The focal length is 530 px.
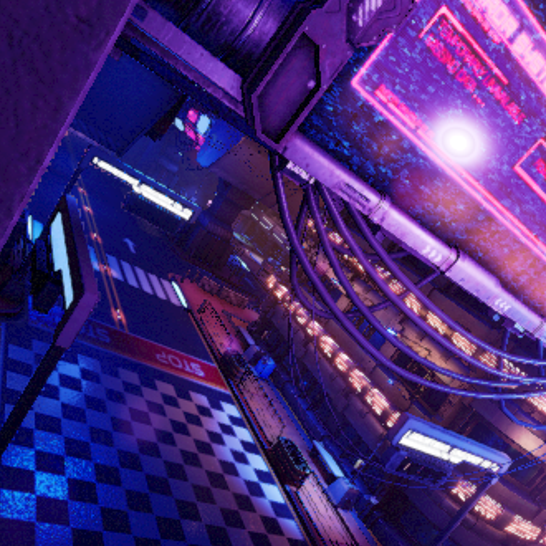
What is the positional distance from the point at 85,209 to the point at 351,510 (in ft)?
101

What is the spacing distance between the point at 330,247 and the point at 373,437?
19354 millimetres

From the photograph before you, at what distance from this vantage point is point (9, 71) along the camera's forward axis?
114 inches

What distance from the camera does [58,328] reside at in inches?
332

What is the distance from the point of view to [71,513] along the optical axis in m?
14.1

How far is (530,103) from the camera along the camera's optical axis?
5.55m

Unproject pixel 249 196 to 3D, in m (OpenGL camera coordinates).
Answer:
(-2.13, 6.80, -48.61)

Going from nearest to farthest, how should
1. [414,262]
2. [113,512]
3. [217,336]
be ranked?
1. [113,512]
2. [414,262]
3. [217,336]

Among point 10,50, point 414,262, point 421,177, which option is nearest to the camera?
point 10,50

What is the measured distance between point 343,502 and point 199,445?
7.00m

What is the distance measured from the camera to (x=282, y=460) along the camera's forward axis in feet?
74.0

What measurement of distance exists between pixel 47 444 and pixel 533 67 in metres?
16.0

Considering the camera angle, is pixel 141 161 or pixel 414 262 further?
pixel 141 161

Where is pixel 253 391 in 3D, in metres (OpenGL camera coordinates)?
(-1.02, -6.59, -28.78)

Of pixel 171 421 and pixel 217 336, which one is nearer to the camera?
pixel 171 421

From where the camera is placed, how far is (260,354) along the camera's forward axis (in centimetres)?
3237

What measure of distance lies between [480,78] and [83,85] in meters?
3.87

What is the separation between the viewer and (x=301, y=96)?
15.6 feet

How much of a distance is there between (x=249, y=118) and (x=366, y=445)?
23041 millimetres

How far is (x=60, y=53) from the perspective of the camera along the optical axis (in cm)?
295

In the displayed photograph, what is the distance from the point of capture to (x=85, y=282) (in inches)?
337

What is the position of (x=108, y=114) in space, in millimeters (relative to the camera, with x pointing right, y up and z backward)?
(-6518, 6190, -21565)

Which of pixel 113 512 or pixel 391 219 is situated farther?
pixel 113 512
